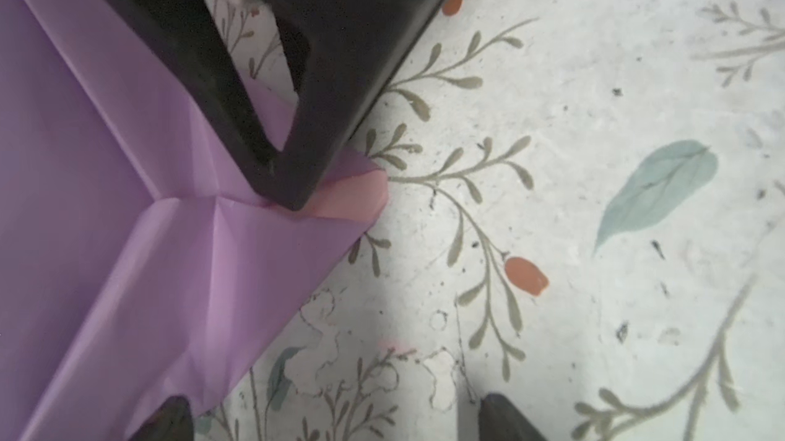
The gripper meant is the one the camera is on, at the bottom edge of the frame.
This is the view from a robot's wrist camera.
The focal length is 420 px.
Are my fingertips within 0.04 meters of the lilac paper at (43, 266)? no
